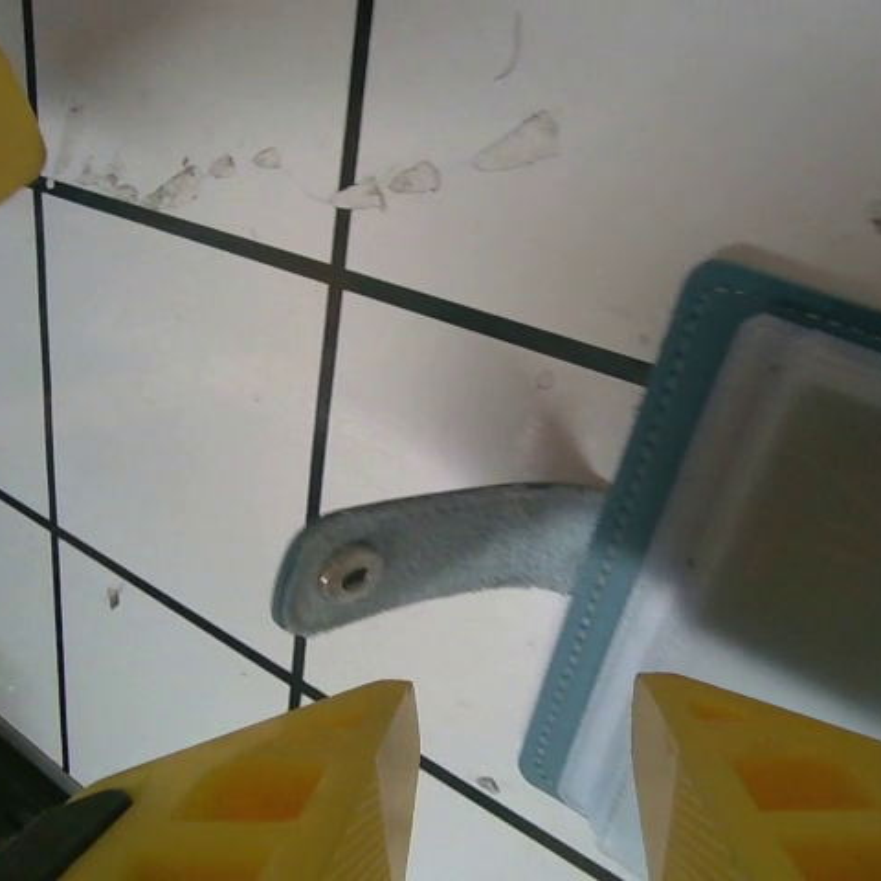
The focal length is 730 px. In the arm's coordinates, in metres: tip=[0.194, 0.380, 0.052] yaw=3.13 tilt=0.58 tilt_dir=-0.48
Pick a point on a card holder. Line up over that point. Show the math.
Card holder: at (841, 514)
Going straight down, the gripper lands at: (621, 616)
Offset right in the image ≈ 0.033 m
Offset up in the image ≈ 0.023 m
Image right, in the arm's axes = (cos(yaw), sin(yaw)) = (cos(3.13), sin(3.13)) = (-1.000, 0.012)
Image up, in the arm's axes = (-sin(yaw), cos(yaw)) = (-0.012, -1.000)
Move = offset right × image right + offset up × image up = 0.033 × (-1.000, 0.012) + 0.023 × (-0.012, -1.000) = (-0.033, -0.023) m
Goal = tip + move = (0.194, 0.380) + (-0.033, -0.023) = (0.161, 0.357) m
Length of the move = √((-0.033)² + (-0.023)²) = 0.040 m
Lined up to begin with (within 0.02 m)? 0.040 ≥ 0.02, so no
